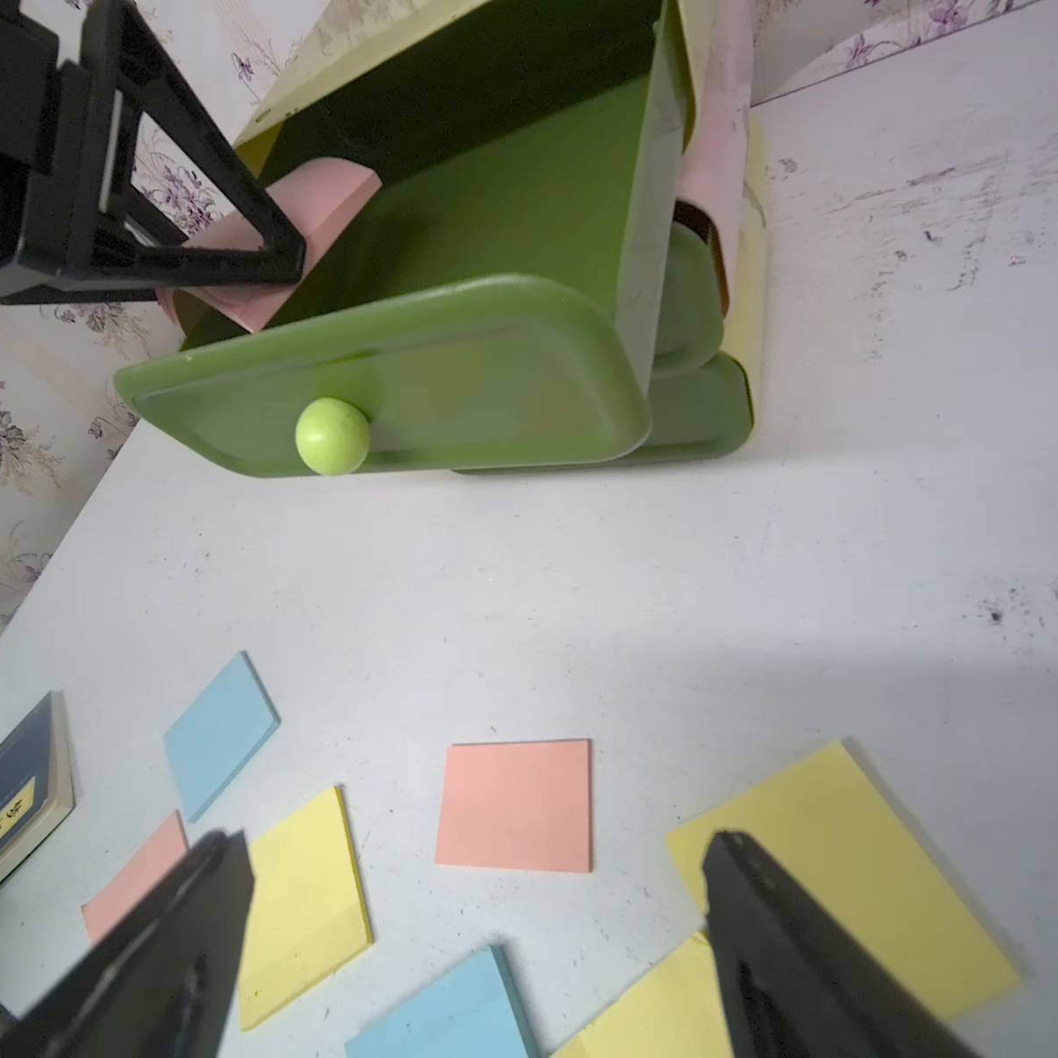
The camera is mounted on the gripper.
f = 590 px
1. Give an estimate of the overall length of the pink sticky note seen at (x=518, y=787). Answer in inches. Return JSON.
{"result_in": 2.9}
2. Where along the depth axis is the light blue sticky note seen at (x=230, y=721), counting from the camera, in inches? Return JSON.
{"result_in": 15.6}
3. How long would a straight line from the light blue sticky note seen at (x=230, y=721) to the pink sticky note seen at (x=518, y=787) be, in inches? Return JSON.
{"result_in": 8.4}
